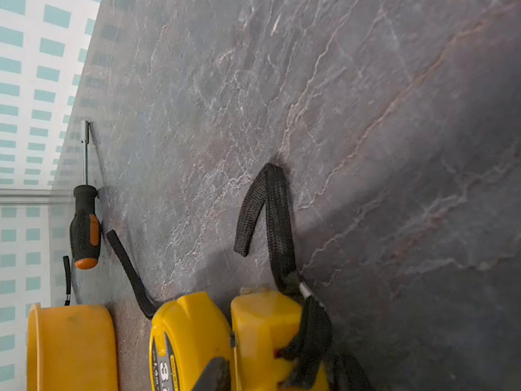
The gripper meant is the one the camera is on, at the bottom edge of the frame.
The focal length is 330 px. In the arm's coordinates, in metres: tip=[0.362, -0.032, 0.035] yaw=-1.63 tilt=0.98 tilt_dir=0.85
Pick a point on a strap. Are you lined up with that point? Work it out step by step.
Strap: at (268, 191)
Going straight down, the gripper lands at: (281, 382)
Gap right in the image ≈ -0.035 m
Gap up in the image ≈ 0.055 m
Image right, in the arm's axes = (cos(yaw), sin(yaw)) = (cos(-1.63), sin(-1.63)) = (-0.059, -0.998)
Image up, in the arm's axes = (-sin(yaw), cos(yaw)) = (0.998, -0.059)
Move = gap right * image right + gap up * image up = -0.035 * (-0.059, -0.998) + 0.055 * (0.998, -0.059) = (0.057, 0.032) m
Goal = tip + move = (0.362, -0.032) + (0.057, 0.032) = (0.419, 0.000) m
Distance to move = sqrt(0.057^2 + 0.032^2) = 0.065 m
Lined up (within 0.02 m)? 0.065 >= 0.02, so no
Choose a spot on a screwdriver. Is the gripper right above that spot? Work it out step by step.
Screwdriver: at (85, 224)
Going straight down, the gripper lands at: (281, 382)
Gap right in the image ≈ -0.359 m
Gap up in the image ≈ 0.038 m
Image right, in the arm's axes = (cos(yaw), sin(yaw)) = (cos(-1.63), sin(-1.63)) = (-0.059, -0.998)
Image up, in the arm's axes = (-sin(yaw), cos(yaw)) = (0.998, -0.059)
Move = gap right * image right + gap up * image up = -0.359 * (-0.059, -0.998) + 0.038 * (0.998, -0.059) = (0.059, 0.356) m
Goal = tip + move = (0.362, -0.032) + (0.059, 0.356) = (0.421, 0.324) m
Distance to move = sqrt(0.059^2 + 0.356^2) = 0.361 m
Lined up (within 0.02 m)? 0.361 >= 0.02, so no
